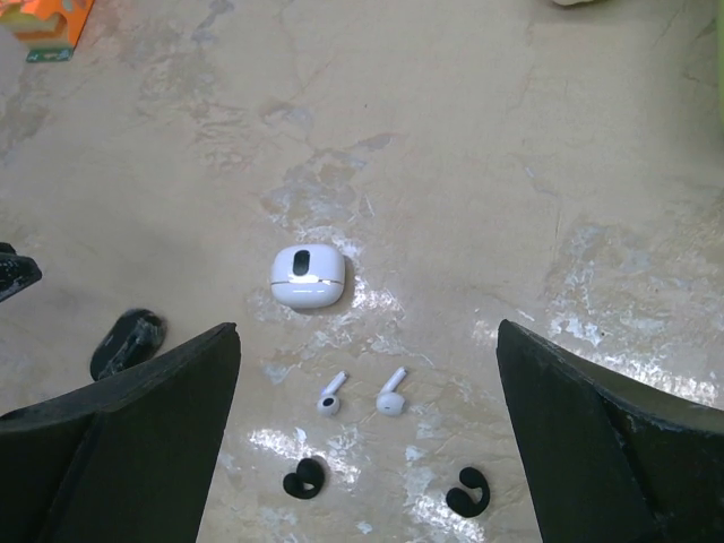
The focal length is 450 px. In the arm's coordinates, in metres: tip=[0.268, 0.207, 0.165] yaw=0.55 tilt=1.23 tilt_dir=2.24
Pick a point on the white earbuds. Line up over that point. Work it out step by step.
White earbuds: at (332, 398)
Spot straight below the gripper: (440, 380)
Offset right in the picture ≈ -0.069 m
Offset up in the picture ≈ -0.011 m
Picture right, in the arm's axes = (cos(yaw), sin(yaw)) = (cos(0.55), sin(0.55)) = (0.853, 0.523)
Picture up, in the arm's axes = (-sin(yaw), cos(yaw)) = (-0.523, 0.853)
Move = offset right × picture right + offset up × picture up = -0.069 × (0.853, 0.523) + (-0.011) × (-0.523, 0.853) = (-0.053, -0.045) m
Target = tip + move = (0.268, 0.207) + (-0.053, -0.045) = (0.215, 0.162) m
Distance to move = √((-0.053)² + (-0.045)²) = 0.070 m
Lined up already (within 0.02 m)? 0.070 ≥ 0.02, so no
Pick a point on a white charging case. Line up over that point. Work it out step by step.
White charging case: at (308, 275)
Spot straight below the gripper: (440, 380)
Offset right in the picture ≈ -0.081 m
Offset up in the picture ≈ 0.070 m
Picture right, in the arm's axes = (cos(yaw), sin(yaw)) = (cos(0.55), sin(0.55)) = (0.853, 0.523)
Picture up, in the arm's axes = (-sin(yaw), cos(yaw)) = (-0.523, 0.853)
Move = offset right × picture right + offset up × picture up = -0.081 × (0.853, 0.523) + 0.070 × (-0.523, 0.853) = (-0.106, 0.017) m
Target = tip + move = (0.268, 0.207) + (-0.106, 0.017) = (0.162, 0.224) m
Distance to move = √((-0.106)² + 0.017²) = 0.107 m
Lined up already (within 0.02 m)? 0.107 ≥ 0.02, so no
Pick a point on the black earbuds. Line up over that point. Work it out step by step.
Black earbuds: at (302, 480)
Spot straight below the gripper: (440, 380)
Offset right in the picture ≈ -0.090 m
Offset up in the picture ≈ -0.061 m
Picture right, in the arm's axes = (cos(yaw), sin(yaw)) = (cos(0.55), sin(0.55)) = (0.853, 0.523)
Picture up, in the arm's axes = (-sin(yaw), cos(yaw)) = (-0.523, 0.853)
Move = offset right × picture right + offset up × picture up = -0.090 × (0.853, 0.523) + (-0.061) × (-0.523, 0.853) = (-0.045, -0.099) m
Target = tip + move = (0.268, 0.207) + (-0.045, -0.099) = (0.223, 0.108) m
Distance to move = √((-0.045)² + (-0.099)²) = 0.109 m
Lined up already (within 0.02 m)? 0.109 ≥ 0.02, so no
